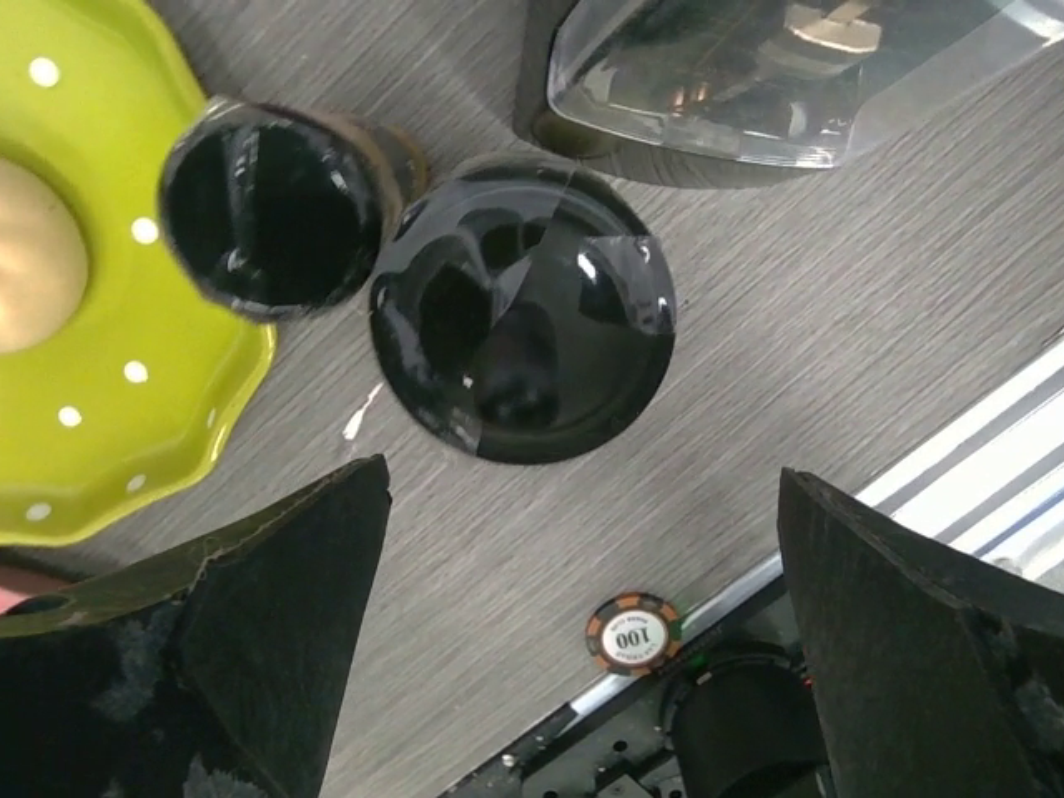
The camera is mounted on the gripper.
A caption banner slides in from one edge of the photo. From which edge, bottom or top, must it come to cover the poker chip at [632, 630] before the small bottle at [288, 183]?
Bottom
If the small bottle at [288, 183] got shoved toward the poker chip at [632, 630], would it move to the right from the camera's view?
Yes
